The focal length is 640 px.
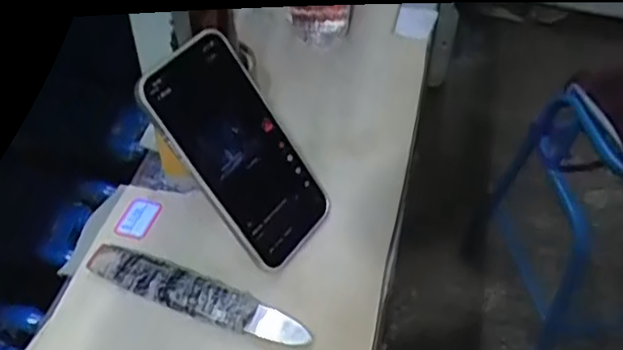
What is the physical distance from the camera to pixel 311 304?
0.439m

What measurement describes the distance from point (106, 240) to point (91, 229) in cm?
3.3

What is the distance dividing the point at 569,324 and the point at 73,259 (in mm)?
995

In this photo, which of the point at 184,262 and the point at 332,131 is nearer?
the point at 184,262

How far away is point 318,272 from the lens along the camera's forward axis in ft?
1.511

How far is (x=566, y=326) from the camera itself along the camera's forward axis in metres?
1.193

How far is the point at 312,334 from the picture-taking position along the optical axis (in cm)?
42.2

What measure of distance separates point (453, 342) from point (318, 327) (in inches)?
33.56

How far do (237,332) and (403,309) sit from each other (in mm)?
850

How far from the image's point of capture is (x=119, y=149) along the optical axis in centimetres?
65.0

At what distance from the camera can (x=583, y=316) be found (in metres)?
1.202

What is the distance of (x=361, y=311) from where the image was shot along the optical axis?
0.428 metres

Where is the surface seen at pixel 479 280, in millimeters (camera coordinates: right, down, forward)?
(324, 203, 1242)

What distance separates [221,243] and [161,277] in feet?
0.188

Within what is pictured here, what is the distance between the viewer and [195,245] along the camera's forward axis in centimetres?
48.4

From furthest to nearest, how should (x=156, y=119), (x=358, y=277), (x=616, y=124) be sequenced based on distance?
(x=616, y=124), (x=358, y=277), (x=156, y=119)

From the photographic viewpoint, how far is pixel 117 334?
423 millimetres

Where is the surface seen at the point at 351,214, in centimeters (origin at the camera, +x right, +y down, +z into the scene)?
(3.1, 3.0, 49.4)

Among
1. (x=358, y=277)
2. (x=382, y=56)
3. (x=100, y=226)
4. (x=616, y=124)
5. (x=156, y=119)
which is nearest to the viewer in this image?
(x=156, y=119)

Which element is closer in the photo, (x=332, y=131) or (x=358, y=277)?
(x=358, y=277)

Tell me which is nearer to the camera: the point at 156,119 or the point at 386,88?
the point at 156,119

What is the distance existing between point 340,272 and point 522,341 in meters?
0.863

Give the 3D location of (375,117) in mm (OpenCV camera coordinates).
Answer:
(59, -53, 589)
